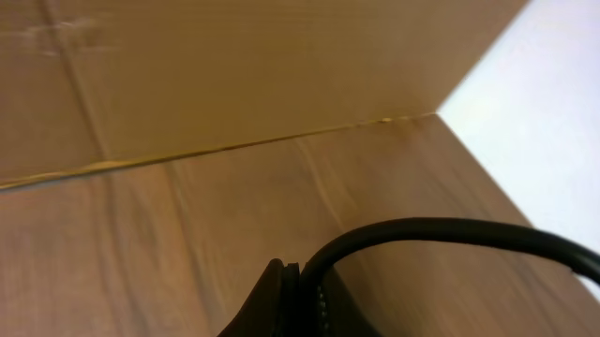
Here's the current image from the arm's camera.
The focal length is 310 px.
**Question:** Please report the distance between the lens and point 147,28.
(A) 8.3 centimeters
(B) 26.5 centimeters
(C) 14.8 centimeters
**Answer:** B

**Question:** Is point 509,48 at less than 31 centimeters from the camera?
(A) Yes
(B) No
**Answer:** B

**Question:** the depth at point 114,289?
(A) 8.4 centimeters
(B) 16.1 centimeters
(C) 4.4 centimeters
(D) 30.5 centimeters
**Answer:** D

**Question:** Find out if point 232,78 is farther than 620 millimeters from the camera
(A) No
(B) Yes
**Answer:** A

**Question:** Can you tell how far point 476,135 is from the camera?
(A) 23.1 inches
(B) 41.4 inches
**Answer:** A

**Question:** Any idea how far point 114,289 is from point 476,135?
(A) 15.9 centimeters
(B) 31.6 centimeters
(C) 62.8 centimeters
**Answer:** C

